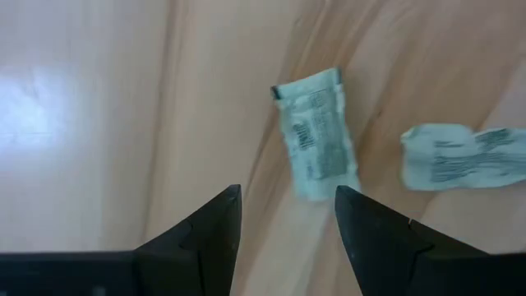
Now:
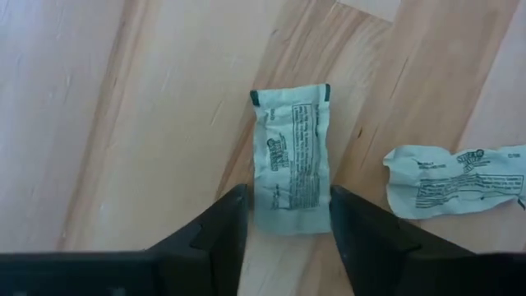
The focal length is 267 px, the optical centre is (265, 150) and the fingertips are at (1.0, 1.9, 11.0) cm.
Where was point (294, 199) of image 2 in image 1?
[324, 170]
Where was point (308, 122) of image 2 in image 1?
[326, 106]
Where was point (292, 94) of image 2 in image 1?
[308, 84]
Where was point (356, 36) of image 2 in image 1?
[381, 16]
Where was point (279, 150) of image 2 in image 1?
[305, 133]
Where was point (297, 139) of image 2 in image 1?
[318, 121]
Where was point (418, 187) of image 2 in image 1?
[435, 163]
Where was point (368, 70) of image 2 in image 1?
[390, 52]
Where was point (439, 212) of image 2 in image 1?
[456, 185]
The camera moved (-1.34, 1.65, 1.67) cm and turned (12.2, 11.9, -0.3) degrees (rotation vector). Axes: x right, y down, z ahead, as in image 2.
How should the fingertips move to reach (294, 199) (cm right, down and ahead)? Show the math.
Same point in image 1: (324, 170)
Lens distortion: small
With the camera's turn undone = (324, 170) rotated by (-12.2, -11.9, 0.3) degrees = (268, 228)
Parallax in y = 228 - 199 = 29 px
Pixels from centre = 228 - 150 = 78 px
Depth = (focal length * move down - pixels from centre * move ahead) / parallax = (267 * 1.65 - 78 * 1.67) / 29 = (440.55 - 130.26) / 29 = 310.29 / 29 = 10.7 cm
Right of the camera = (x - centre x) * depth / focal length = (294 - 265) * 10.7 / 267 = 1.2 cm
Down from the camera = (y - centre y) * depth / focal length = (199 - 150) * 10.7 / 267 = 2.0 cm
Offset = (right, down, depth) - fingertips = (1.2, 2.0, 10.7) - (1.0, 1.9, 11.0) = (0.2, 0.1, -0.3) cm
Would the fingertips close on that exact spot? yes
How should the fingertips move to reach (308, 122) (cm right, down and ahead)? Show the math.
Same point in image 1: (326, 106)
Lens distortion: small
With the camera's turn undone = (326, 106) rotated by (-12.2, -11.9, 0.3) degrees = (269, 164)
Parallax in y = 164 - 122 = 42 px
Pixels from centre = 164 - 150 = 14 px
Depth = (focal length * move down - pixels from centre * move ahead) / parallax = (267 * 1.65 - 14 * 1.67) / 42 = (440.55 - 23.38) / 42 = 417.17 / 42 = 9.9 cm
Right of the camera = (x - centre x) * depth / focal length = (308 - 265) * 9.9 / 267 = 1.6 cm
Down from the camera = (y - centre y) * depth / focal length = (122 - 150) * 9.9 / 267 = -1.0 cm
Offset = (right, down, depth) - fingertips = (1.6, -1.0, 9.9) - (1.0, 1.9, 11.0) = (0.6, -2.9, -1.1) cm
Would the fingertips close on that exact spot? no
